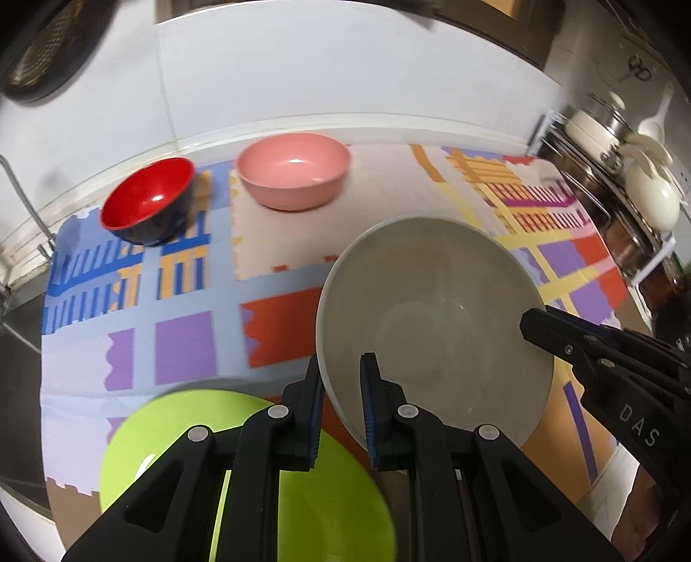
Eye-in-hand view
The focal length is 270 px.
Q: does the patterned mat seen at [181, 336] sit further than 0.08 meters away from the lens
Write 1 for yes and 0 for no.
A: 1
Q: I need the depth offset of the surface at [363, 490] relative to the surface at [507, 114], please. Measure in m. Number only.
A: -0.240
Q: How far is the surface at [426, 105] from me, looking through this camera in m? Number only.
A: 0.338
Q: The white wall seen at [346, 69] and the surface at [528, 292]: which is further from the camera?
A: white wall seen at [346, 69]
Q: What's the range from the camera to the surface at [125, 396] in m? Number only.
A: 0.157
